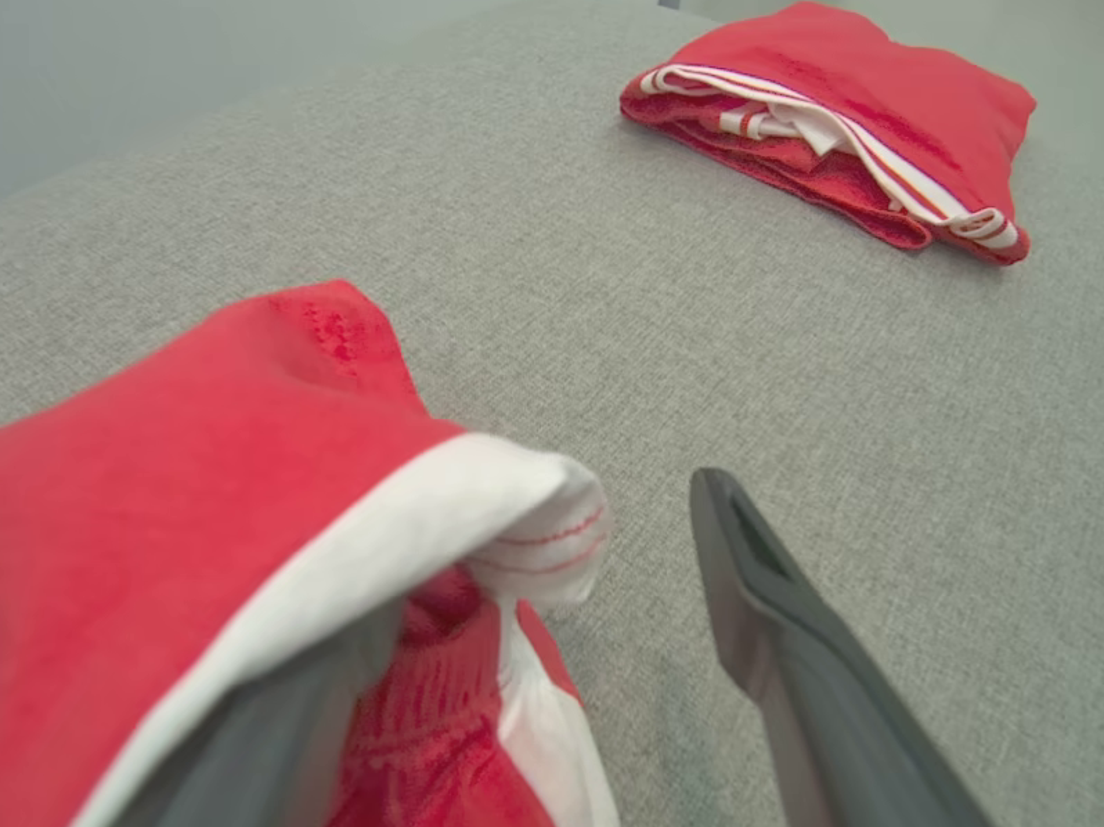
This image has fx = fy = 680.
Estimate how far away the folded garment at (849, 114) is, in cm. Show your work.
True span ≈ 13.8 cm
Edge pixels: (695, 41), (1010, 191)
Apparent span = sqrt((1010 - 695)^2 + (191 - 41)^2) = 349 px
Distance = focal length * true span / apparent span = 680 * 13.8 / 349 = 26.9 cm
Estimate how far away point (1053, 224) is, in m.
0.28
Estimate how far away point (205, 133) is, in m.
0.27
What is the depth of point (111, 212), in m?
0.23
